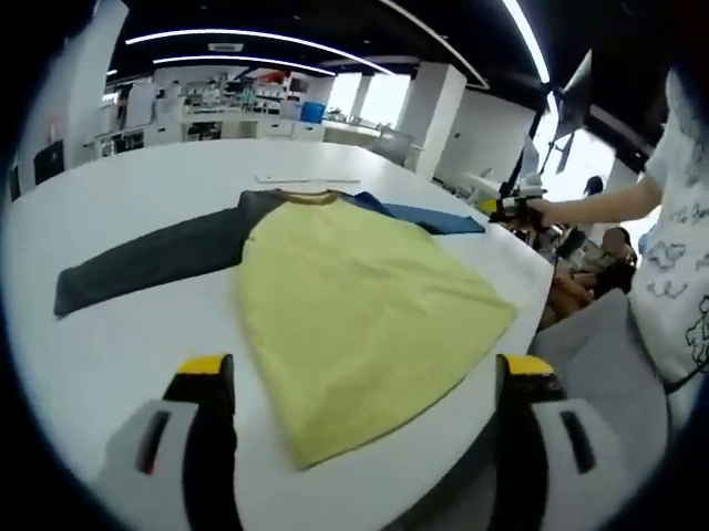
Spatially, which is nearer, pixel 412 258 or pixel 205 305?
pixel 205 305

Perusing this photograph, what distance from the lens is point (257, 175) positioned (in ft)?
1.68

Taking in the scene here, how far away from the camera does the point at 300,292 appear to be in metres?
0.25

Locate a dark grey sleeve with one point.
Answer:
(155, 257)

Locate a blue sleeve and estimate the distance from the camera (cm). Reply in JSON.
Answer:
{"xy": [427, 216], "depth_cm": 56.8}

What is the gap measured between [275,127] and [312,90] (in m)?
5.26

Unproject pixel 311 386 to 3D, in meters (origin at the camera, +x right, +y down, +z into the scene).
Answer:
(-0.042, 0.104, 0.168)

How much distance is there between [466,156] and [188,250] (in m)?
5.40

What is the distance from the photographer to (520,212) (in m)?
0.51

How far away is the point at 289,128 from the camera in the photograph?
6.911 ft

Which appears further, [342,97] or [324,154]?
[342,97]

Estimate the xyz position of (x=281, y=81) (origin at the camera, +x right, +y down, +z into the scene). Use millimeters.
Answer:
(-2227, -4886, 4724)

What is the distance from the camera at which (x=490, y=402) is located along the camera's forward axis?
0.613 feet

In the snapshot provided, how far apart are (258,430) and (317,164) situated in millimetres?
743

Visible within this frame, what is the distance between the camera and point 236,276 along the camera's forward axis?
242mm

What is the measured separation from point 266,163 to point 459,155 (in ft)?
16.68

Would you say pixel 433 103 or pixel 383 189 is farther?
pixel 433 103

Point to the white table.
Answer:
[133,354]

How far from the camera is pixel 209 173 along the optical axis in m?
0.47

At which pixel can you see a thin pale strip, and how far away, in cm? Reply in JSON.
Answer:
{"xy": [308, 178], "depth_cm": 56.9}

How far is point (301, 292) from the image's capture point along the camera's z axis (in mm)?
249
